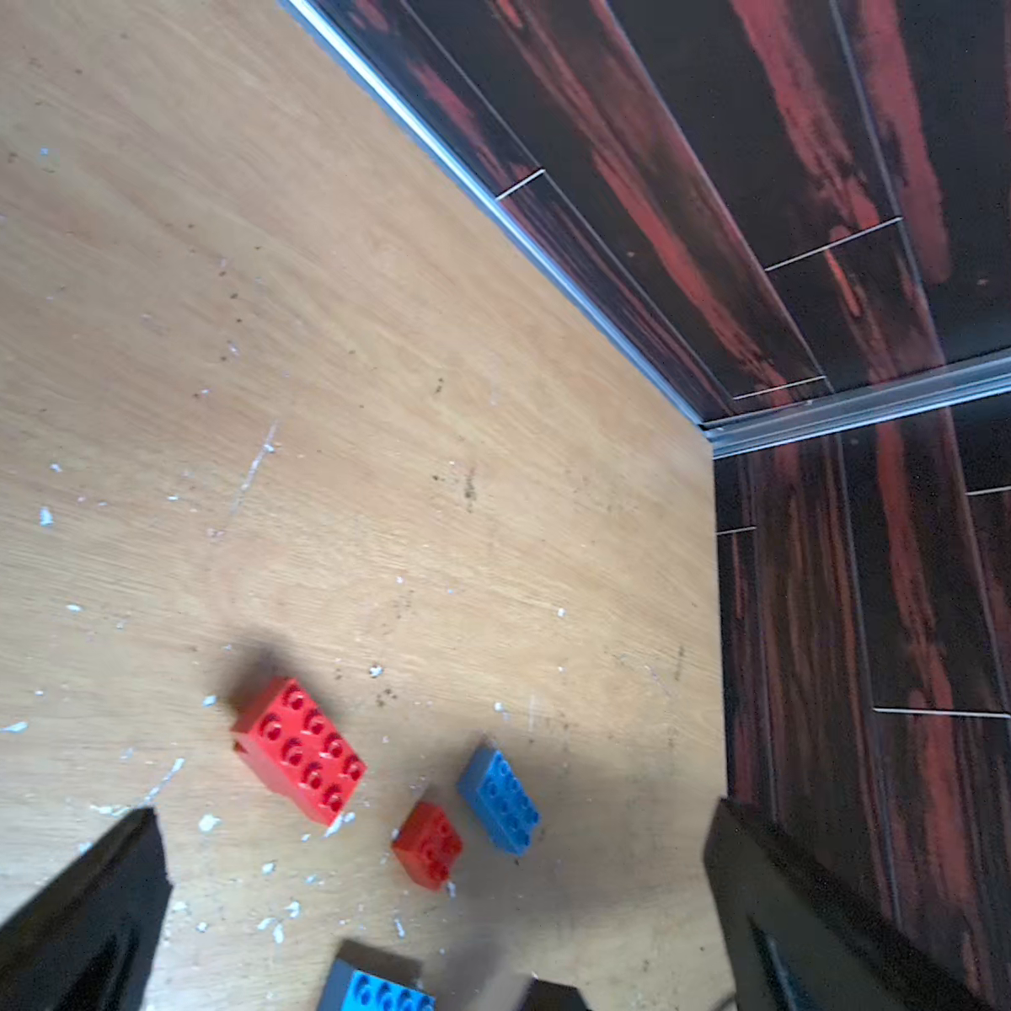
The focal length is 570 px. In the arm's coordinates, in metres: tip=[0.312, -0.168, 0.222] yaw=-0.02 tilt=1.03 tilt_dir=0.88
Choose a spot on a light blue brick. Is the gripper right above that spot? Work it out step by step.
Light blue brick: pixel (491, 791)
Going straight down, the gripper lands at: (62, 739)
Error right in the image ≈ 0.252 m
Error up in the image ≈ -0.045 m
Image right, in the arm's axes = (cos(yaw), sin(yaw)) = (cos(-0.02), sin(-0.02)) = (1.000, -0.020)
Image up, in the arm's axes = (-sin(yaw), cos(yaw)) = (0.020, 1.000)
Move = error right * image right + error up * image up = 0.252 * (1.000, -0.020) + (-0.045) * (0.020, 1.000) = (0.251, -0.050) m
Goal = tip + move = (0.312, -0.168) + (0.251, -0.050) = (0.563, -0.218) m
Length of the move = sqrt(0.251^2 + (-0.050)^2) = 0.256 m
Lined up (within 0.02 m)? 0.256 >= 0.02, so no
